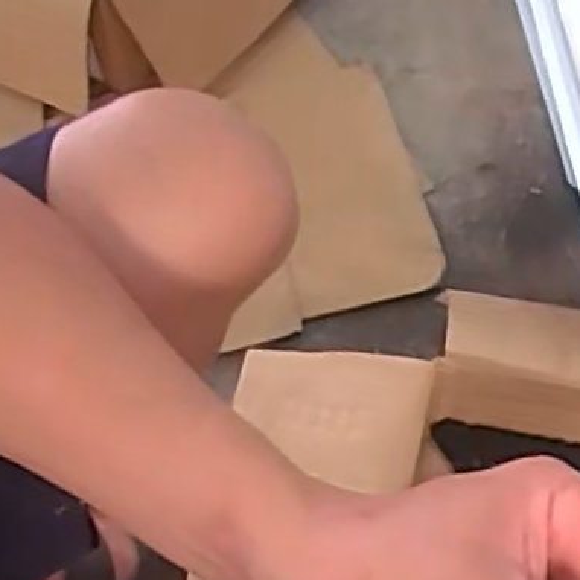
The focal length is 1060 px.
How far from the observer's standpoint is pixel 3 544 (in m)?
0.504

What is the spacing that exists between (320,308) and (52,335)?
1.709 feet

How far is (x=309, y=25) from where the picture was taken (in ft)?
3.514

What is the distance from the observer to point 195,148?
487 millimetres

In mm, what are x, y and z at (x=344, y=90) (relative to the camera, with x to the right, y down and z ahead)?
(55, -200, 1056)

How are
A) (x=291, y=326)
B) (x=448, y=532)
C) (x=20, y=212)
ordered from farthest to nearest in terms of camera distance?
1. (x=291, y=326)
2. (x=20, y=212)
3. (x=448, y=532)

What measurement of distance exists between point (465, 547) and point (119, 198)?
230 mm

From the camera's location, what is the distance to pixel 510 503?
339 millimetres

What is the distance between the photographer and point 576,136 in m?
0.780

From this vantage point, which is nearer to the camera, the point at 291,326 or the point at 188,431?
the point at 188,431

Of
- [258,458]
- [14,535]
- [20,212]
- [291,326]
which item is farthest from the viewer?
[291,326]

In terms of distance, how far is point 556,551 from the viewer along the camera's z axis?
0.334 metres

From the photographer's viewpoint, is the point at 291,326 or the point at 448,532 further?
the point at 291,326

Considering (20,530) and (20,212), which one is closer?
(20,212)

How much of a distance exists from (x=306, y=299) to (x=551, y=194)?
25.1 centimetres

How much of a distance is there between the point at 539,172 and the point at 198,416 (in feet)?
2.222

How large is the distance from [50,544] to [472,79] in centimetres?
68.1

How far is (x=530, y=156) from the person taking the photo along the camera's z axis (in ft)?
3.231

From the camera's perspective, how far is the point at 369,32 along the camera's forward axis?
1055 mm

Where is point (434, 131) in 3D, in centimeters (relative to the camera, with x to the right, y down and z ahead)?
(13.8, -15.2, 101.3)

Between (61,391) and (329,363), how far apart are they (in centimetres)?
39.1

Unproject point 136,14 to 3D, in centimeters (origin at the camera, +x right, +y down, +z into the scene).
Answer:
(-16.0, -28.6, 108.9)

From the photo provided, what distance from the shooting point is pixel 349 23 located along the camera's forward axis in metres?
1.064
